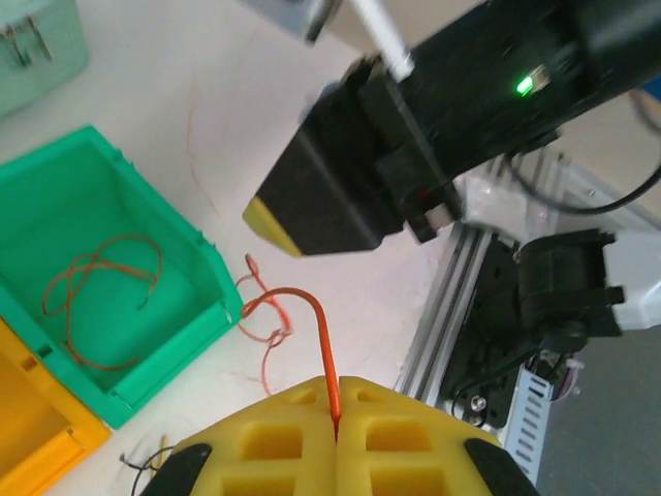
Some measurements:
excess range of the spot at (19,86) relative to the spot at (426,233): 0.177 m
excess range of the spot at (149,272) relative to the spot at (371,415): 0.270 m
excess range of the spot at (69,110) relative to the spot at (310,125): 0.228 m
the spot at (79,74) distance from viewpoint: 0.399 m
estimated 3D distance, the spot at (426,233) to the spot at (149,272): 0.266 m
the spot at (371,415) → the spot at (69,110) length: 0.433 m
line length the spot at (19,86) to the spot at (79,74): 0.075 m
